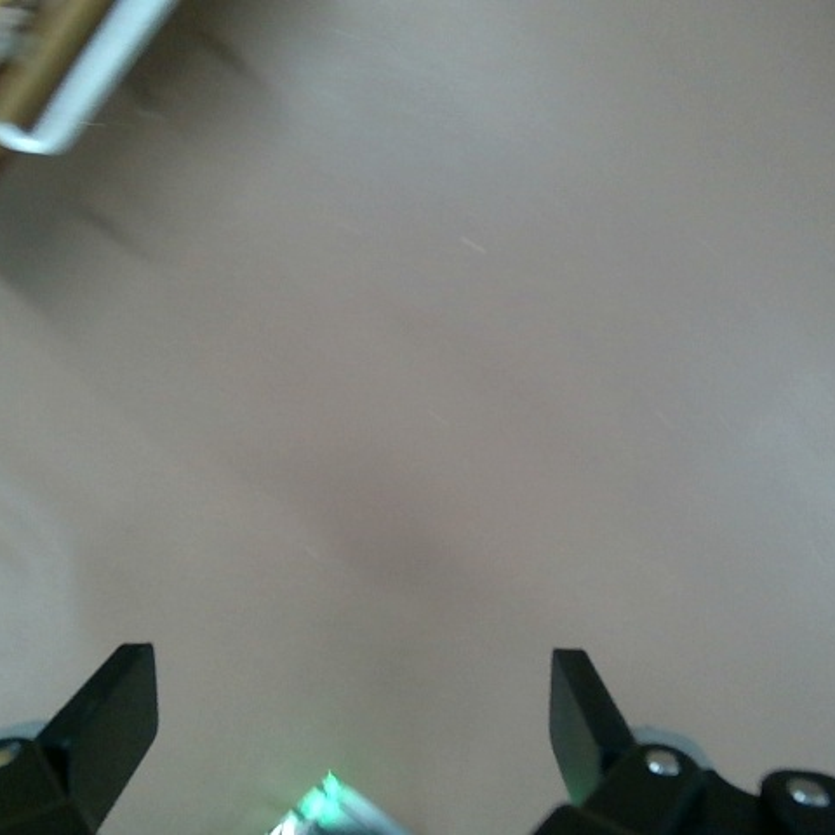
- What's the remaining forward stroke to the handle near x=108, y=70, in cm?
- approx. 26 cm
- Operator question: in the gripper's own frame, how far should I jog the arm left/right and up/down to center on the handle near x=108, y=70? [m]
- left: 0.16 m, up: 0.24 m
